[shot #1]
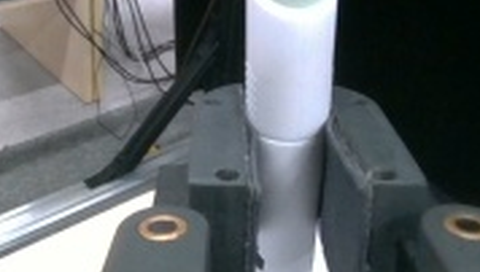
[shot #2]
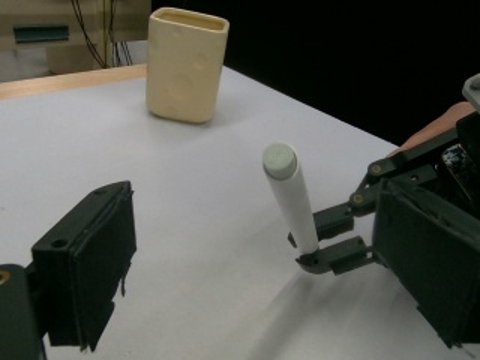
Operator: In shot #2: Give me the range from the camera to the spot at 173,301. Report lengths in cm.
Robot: 20.1 centimetres
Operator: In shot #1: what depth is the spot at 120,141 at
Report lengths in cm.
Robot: 148.7 centimetres
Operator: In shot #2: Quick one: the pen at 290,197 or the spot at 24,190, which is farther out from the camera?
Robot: the spot at 24,190
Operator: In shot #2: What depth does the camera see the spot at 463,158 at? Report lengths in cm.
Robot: 18.5 centimetres
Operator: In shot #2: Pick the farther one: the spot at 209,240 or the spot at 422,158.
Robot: the spot at 209,240
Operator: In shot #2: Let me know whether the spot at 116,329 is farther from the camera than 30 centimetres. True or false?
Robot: false
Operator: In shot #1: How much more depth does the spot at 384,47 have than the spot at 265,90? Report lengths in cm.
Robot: 108.0 centimetres
